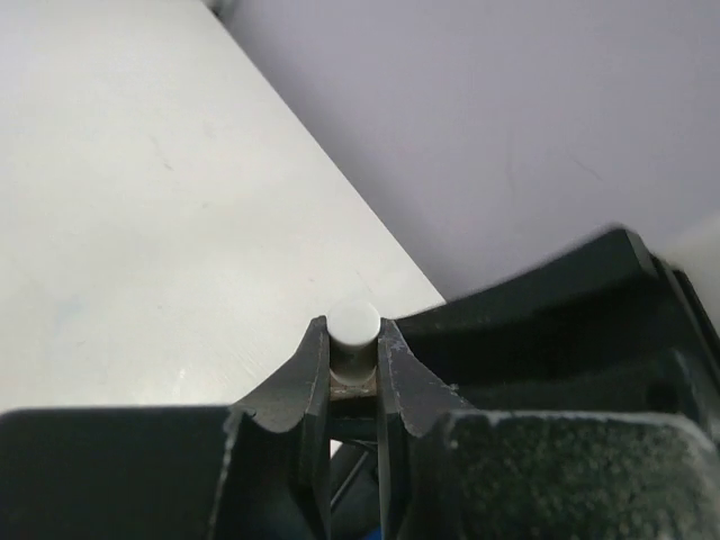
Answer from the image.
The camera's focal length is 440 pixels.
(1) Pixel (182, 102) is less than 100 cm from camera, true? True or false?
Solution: true
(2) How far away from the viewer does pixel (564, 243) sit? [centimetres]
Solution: About 70.2 cm from the camera.
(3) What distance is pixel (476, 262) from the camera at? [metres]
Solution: Looks like 0.797 m.
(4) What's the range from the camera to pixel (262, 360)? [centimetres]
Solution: Estimated at 52.5 cm.
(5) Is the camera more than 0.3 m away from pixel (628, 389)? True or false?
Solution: false
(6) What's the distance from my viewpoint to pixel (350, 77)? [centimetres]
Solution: Around 75.9 cm.
